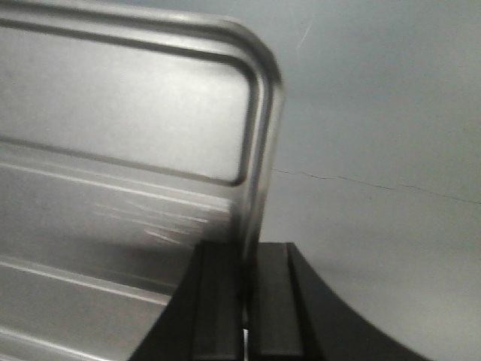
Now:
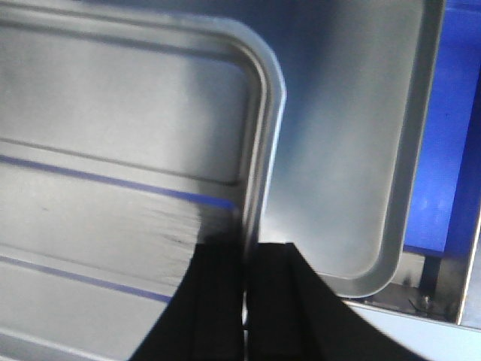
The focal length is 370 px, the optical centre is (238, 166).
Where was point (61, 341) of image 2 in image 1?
[60, 341]
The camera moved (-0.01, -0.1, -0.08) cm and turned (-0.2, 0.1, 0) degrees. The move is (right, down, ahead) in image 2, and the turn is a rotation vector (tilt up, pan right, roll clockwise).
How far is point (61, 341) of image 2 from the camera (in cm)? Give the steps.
Same point in image 1: (60, 341)
Lens distortion: small
Corrected for the turn = (60, 341) rotated by (0.2, -0.1, 0) degrees = (59, 340)
Parallax in x = 59 − 61 = -2 px, too small to triangulate
Estimated depth ≈ 15.1 cm
